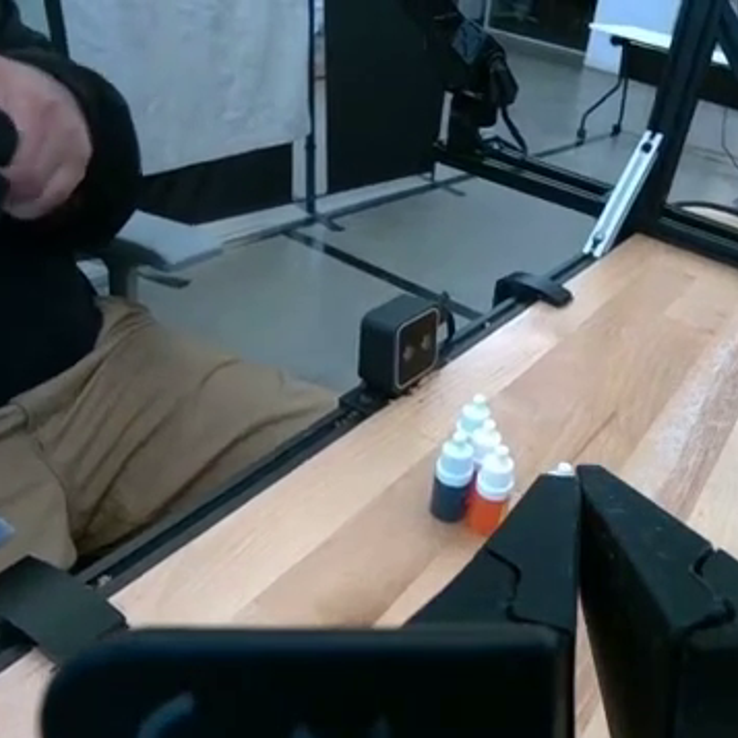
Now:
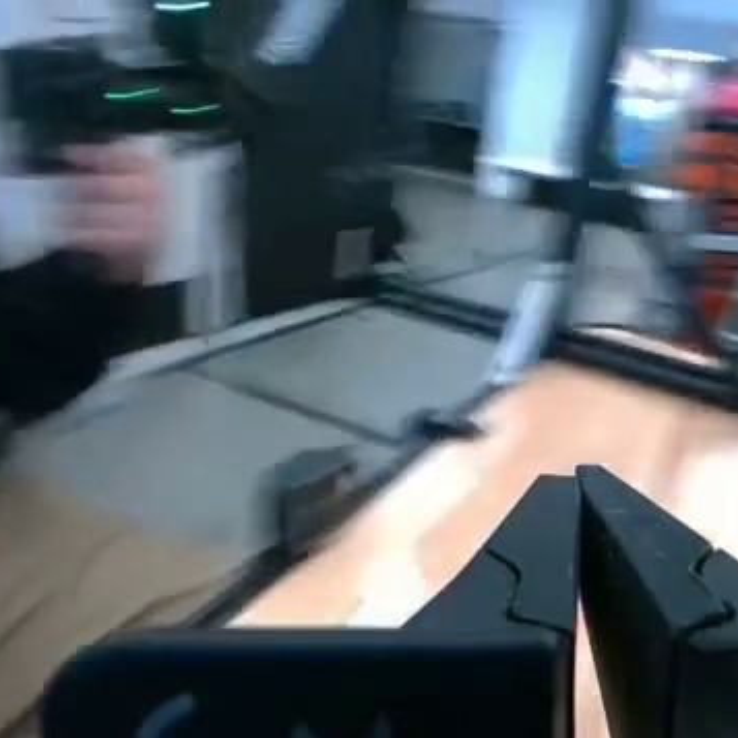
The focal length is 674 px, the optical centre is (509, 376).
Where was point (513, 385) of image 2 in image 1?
[608, 256]
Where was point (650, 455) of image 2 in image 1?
[736, 335]
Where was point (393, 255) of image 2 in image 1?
[499, 117]
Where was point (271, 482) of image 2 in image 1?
[376, 324]
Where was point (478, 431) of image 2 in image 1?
[568, 296]
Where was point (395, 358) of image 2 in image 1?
[488, 235]
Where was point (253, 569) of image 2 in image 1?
[357, 398]
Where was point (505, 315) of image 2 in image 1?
[606, 188]
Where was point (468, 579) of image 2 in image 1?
on the gripper
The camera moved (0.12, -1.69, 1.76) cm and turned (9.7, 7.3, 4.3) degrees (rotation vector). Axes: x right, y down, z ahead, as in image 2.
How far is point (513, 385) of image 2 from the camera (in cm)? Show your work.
In image 1: (608, 256)
Lens distortion: small
With the camera's turn undone = (608, 256) rotated by (-9.7, -7.3, -4.3) degrees = (516, 368)
Disparity in y = 368 − 385 = -17 px
Pixels from centre = 368 − 376 = -8 px
Depth = (focal length × move down − pixels from centre × move ahead) / disparity = (674 × (-1.69) − (-8) × 1.76) / (-17) = (-1139.06 − (-14.08)) / (-17) = -1124.98 / (-17) = 66.2 cm
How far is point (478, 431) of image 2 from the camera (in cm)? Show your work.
In image 1: (568, 296)
Lens distortion: small
With the camera's turn undone = (568, 296) rotated by (-9.7, -7.3, -4.3) degrees = (480, 410)
Disparity in y = 410 − 431 = -21 px
Pixels from centre = 410 − 376 = 34 px
Depth = (focal length × move down − pixels from centre × move ahead) / disparity = (674 × (-1.69) − 34 × 1.76) / (-21) = (-1139.06 − 59.84) / (-21) = -1198.9 / (-21) = 57.1 cm
